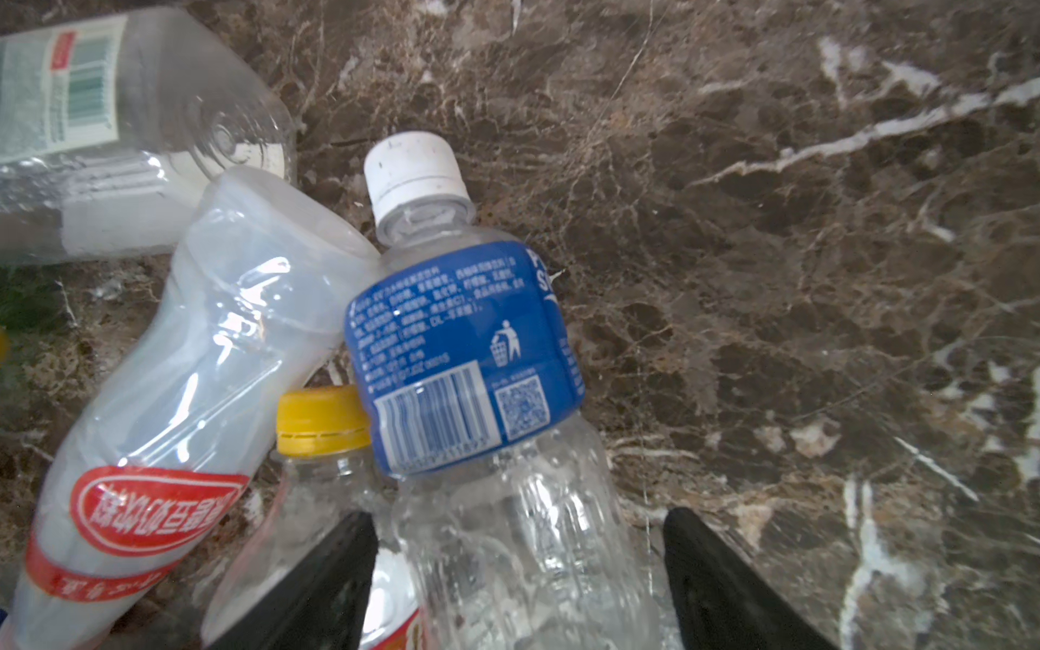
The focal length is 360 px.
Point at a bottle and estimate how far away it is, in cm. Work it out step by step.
Position in the image: (511, 531)
Opposite edges: (373, 441), (580, 375)
Span in the image = √((580 - 373)² + (441 - 375)²) = 217 px
Actual span ≈ 5.6 cm
Depth = focal length × actual span / span in the image = 360 × 5.6 / 217 = 9.3 cm
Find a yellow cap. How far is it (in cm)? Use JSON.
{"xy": [323, 418], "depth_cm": 11.1}
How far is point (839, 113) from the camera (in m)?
0.14
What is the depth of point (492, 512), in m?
0.09
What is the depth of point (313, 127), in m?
0.16
